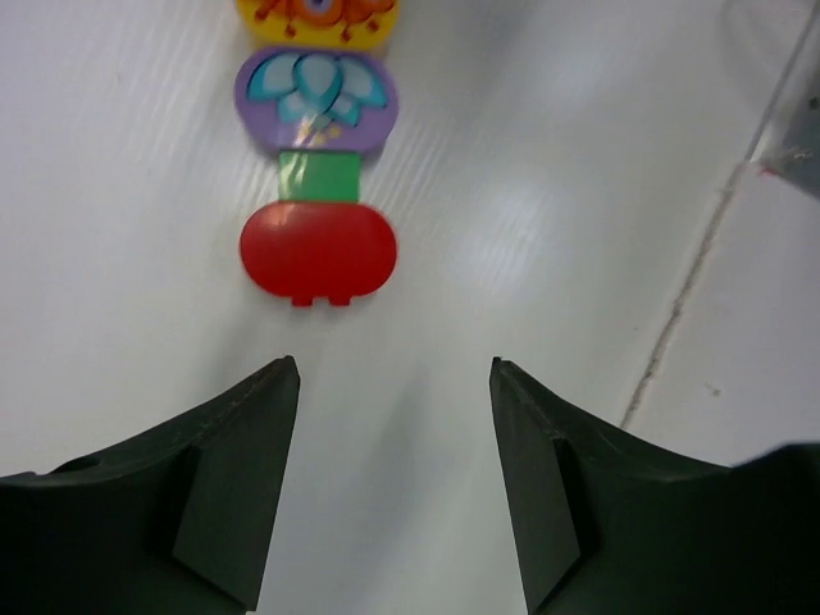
* **measured fingertip distance to the small green brick:** 0.091 m
* **measured fingertip distance to the pale blue lotus:** 0.113 m
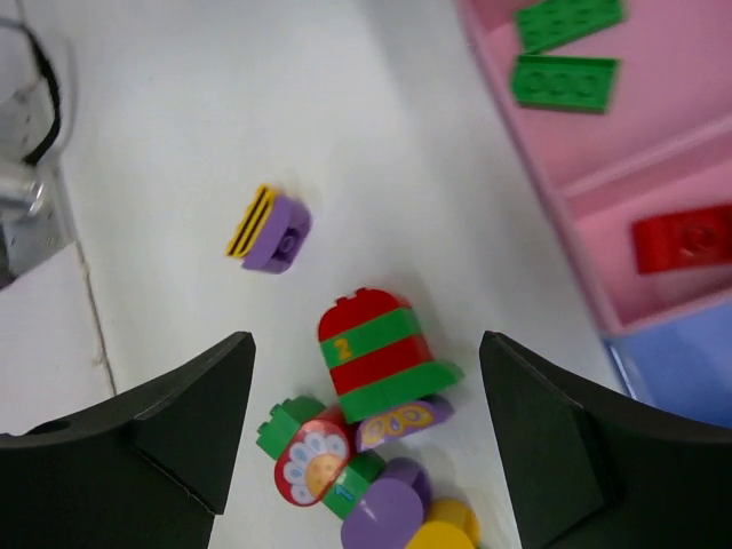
* **measured fingertip distance to the purple-and-yellow brick:** 0.205 m
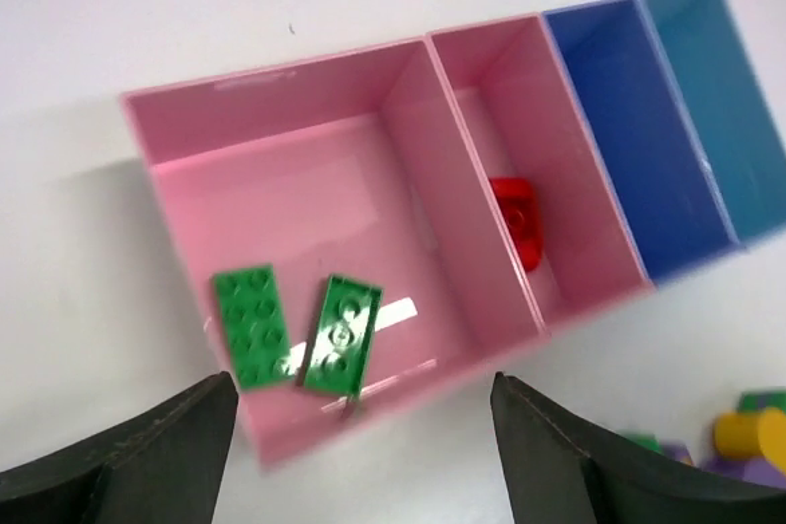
* **measured fingertip distance to the narrow pink bin at pixel x=488, y=121:** 0.260 m
